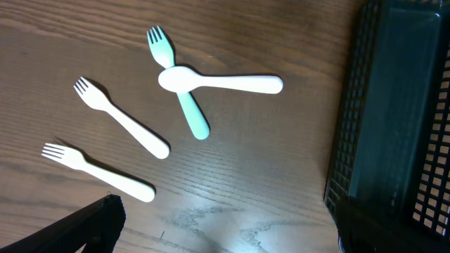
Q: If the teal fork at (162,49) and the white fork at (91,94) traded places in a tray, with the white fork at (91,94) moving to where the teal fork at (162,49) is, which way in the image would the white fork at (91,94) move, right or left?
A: right
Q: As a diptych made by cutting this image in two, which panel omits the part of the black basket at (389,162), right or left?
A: left
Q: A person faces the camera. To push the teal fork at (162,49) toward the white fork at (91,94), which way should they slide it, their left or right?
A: right
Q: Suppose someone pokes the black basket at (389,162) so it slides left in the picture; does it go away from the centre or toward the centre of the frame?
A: toward the centre
